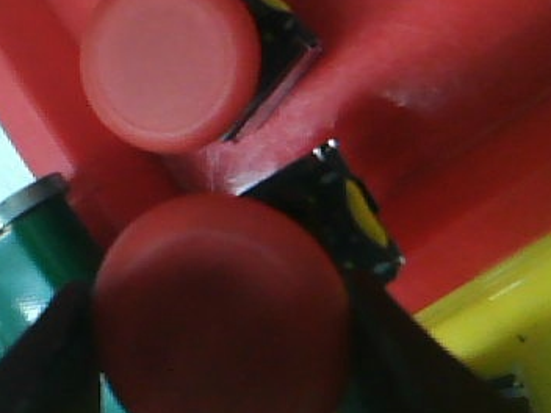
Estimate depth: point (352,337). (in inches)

That's 4.1 inches.

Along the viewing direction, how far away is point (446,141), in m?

Depth: 0.218 meters.

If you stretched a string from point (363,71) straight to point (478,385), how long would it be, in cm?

~14.6 centimeters

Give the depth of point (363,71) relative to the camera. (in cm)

Maybe 22.0 centimeters.

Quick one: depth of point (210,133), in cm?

About 15.5 centimeters.

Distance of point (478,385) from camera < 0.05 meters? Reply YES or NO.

NO

